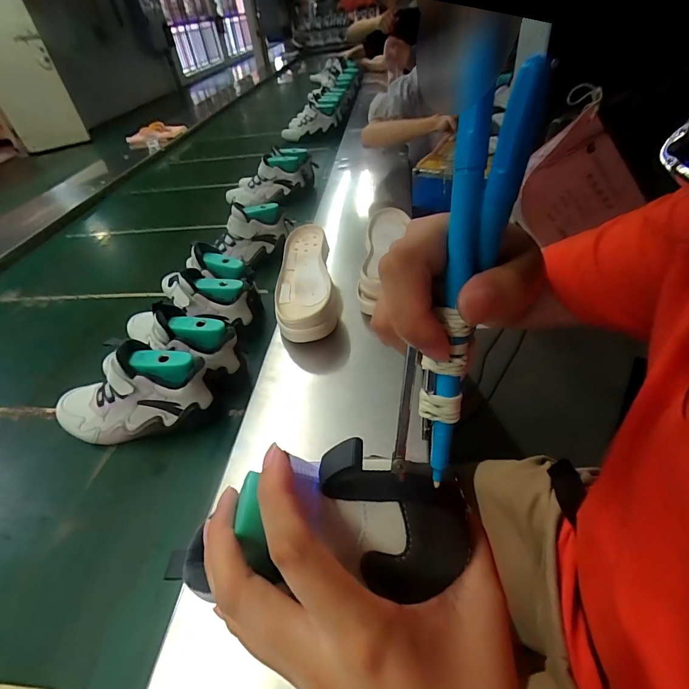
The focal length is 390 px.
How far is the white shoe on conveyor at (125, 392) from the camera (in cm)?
52.0
